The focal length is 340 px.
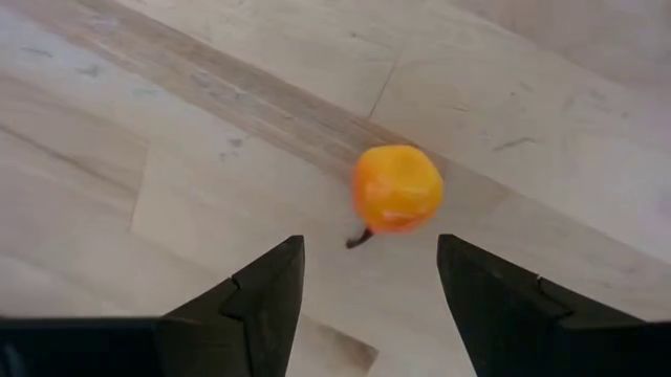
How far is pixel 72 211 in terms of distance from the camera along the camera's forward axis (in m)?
0.160

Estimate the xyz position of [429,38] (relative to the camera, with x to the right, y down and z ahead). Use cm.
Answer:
(3.2, -5.4, 11.9)

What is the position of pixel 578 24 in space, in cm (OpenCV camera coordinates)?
(8.0, -5.6, 11.2)

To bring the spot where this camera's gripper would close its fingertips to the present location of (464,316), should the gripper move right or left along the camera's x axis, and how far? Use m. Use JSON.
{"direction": "right", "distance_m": 0.023}

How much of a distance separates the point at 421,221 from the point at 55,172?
0.164 m

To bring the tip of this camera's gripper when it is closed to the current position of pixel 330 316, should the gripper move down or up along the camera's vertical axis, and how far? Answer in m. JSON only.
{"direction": "down", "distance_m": 0.040}

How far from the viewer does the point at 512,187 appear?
0.131 meters

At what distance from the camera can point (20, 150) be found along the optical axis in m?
0.154

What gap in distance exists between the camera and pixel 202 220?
15.3cm

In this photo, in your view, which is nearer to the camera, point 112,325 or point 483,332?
point 112,325

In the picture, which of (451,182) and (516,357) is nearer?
(516,357)

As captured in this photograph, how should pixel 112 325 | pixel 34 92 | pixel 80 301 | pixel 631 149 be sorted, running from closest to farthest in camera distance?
pixel 112 325, pixel 631 149, pixel 34 92, pixel 80 301

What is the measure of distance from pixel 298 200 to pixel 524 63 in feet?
0.323

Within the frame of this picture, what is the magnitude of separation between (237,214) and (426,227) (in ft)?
0.266

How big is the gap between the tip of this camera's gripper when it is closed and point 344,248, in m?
0.040

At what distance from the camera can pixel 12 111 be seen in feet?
0.486

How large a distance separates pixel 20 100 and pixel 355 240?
15.7 cm

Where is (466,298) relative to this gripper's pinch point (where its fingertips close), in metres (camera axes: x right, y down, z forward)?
(0.022, 0.009, -0.022)

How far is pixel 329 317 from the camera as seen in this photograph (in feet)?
0.525

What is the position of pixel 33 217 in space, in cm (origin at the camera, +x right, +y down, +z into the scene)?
(-14.8, 1.2, 16.4)

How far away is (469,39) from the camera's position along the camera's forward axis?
117mm

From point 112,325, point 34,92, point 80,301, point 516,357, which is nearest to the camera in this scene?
point 112,325

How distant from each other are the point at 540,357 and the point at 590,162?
9.4 cm

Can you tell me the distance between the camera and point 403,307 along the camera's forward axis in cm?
15.3

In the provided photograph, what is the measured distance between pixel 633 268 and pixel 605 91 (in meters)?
0.072

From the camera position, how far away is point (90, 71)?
13.8 centimetres
